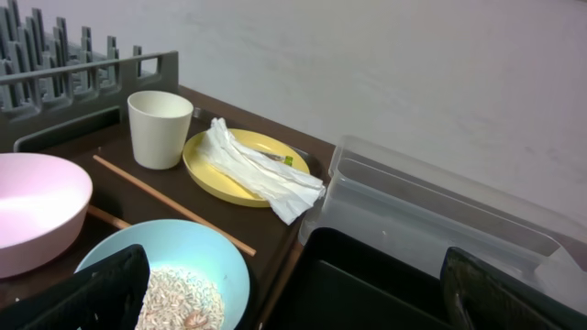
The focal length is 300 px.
To spot the white cup near the end of an edge-to-edge sweep of the photo, should the sweep begin at the left or right edge?
(A) left
(B) right
B
If an object at the centre and the blue bowl at pixel <182, 244> were listed from right to left, would the blue bowl at pixel <182, 244> be listed before or after the centre object?
(A) before
(B) after
B
